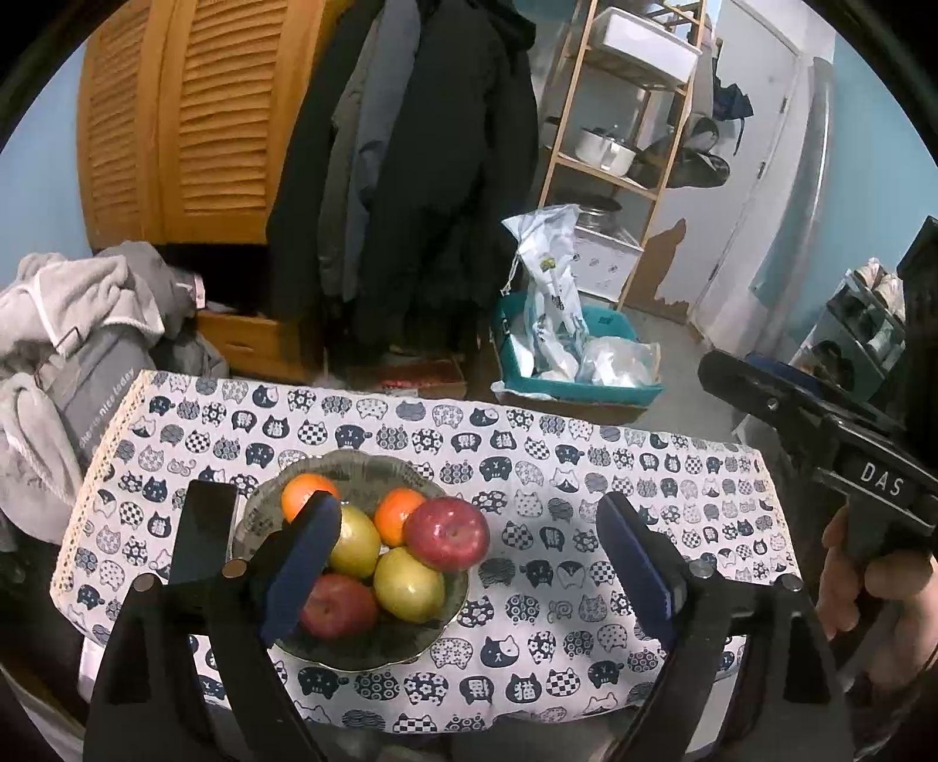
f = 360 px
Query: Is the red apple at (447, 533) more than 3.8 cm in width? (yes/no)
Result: yes
